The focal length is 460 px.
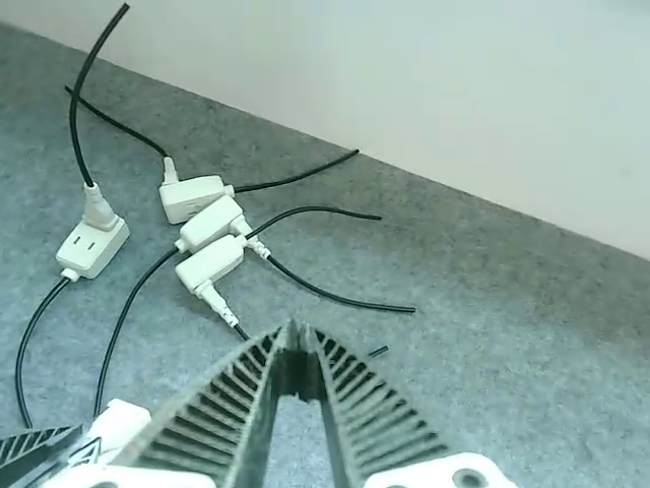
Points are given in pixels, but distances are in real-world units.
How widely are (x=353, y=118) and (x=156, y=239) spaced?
19.7cm

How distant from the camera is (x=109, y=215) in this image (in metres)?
0.338

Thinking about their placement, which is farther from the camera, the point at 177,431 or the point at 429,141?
the point at 429,141

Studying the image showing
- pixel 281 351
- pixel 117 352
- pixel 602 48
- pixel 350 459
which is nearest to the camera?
pixel 350 459

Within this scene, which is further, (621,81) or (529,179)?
(529,179)

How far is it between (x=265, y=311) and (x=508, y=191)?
24.2 centimetres

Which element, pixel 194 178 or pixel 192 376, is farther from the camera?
pixel 194 178

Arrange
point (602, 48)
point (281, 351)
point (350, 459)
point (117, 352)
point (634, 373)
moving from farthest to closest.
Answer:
point (634, 373), point (117, 352), point (602, 48), point (281, 351), point (350, 459)

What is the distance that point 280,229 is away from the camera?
1.274ft

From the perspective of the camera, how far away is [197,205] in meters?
0.366

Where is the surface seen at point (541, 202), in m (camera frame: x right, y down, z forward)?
(0.186, -0.038, 0.417)

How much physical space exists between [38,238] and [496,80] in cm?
36.6

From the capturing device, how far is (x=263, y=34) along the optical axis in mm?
370

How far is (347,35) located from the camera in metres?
0.345

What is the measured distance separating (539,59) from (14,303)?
1.331ft

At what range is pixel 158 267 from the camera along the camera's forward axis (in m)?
0.358

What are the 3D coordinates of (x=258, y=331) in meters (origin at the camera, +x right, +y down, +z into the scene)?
(-0.059, 0.066, 0.345)

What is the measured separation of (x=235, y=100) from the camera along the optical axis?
1.441 ft

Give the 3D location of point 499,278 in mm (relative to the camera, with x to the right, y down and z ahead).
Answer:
(141, 29, 397)

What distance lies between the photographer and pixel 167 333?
335 millimetres

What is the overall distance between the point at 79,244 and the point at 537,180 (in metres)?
0.371

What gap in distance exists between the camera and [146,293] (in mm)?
347
